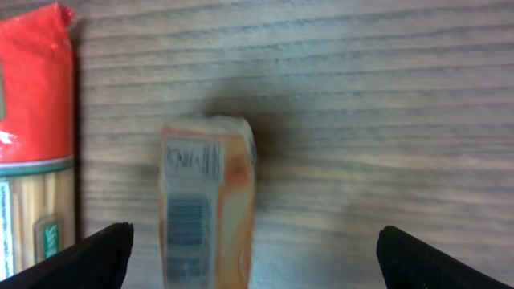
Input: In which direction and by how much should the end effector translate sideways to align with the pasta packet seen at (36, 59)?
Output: left by 3 inches
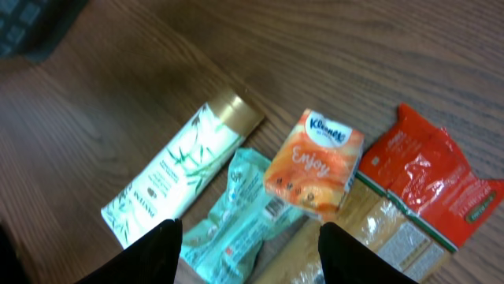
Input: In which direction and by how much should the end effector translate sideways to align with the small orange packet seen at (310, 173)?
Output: right by 2 inches
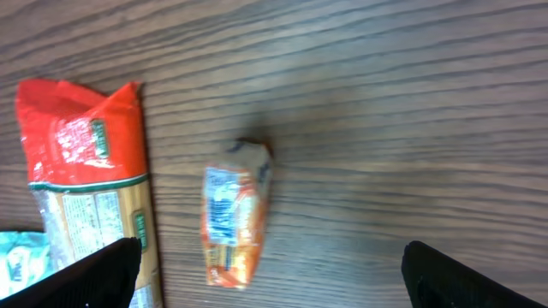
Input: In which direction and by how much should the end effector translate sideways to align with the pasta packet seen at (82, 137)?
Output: left by 5 inches
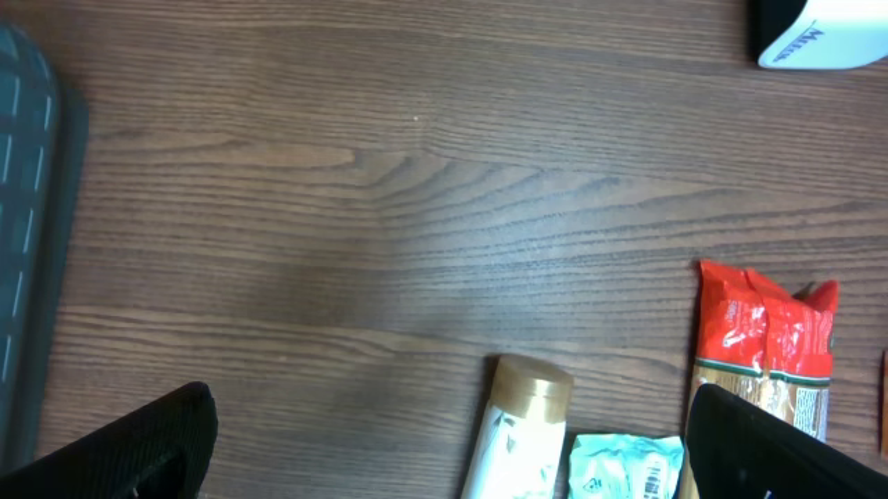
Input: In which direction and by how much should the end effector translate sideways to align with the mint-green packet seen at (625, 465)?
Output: right by 4 inches
